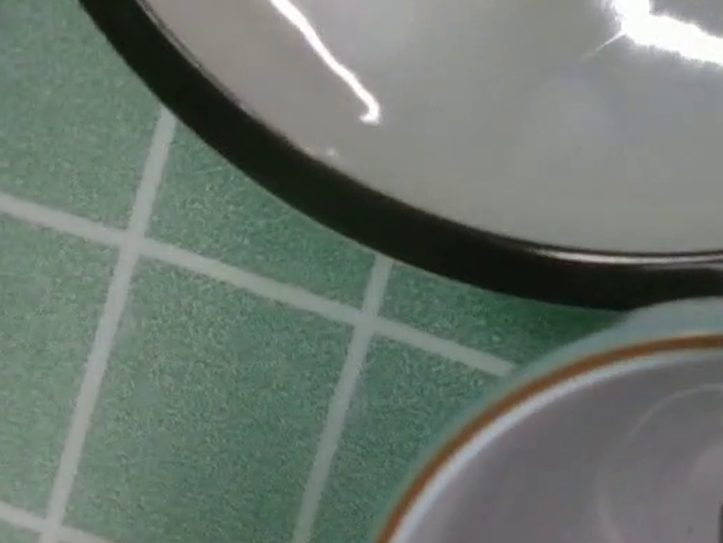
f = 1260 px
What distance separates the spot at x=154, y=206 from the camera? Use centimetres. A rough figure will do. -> The camera is 20 centimetres from the spot at x=154, y=206.
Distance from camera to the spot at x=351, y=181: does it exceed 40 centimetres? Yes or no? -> No
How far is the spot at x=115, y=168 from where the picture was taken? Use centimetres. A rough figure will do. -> 20 centimetres, roughly.
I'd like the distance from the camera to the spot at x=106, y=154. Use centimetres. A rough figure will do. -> I'd say 20 centimetres.
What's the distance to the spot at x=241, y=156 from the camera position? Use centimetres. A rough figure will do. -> 17 centimetres.
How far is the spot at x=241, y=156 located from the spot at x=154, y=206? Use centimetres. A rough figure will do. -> Straight line: 3 centimetres.
